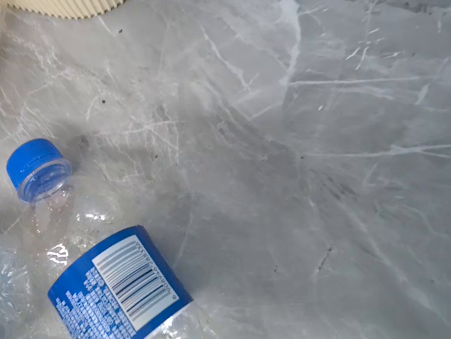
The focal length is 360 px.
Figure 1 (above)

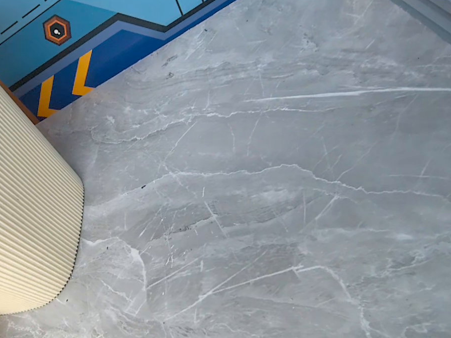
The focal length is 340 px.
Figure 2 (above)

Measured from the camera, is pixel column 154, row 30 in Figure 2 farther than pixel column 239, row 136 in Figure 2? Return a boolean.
true

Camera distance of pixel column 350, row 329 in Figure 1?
19.7 centimetres

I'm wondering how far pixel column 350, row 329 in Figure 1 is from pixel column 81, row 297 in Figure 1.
13.4 centimetres

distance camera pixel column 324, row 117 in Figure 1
21.9 centimetres

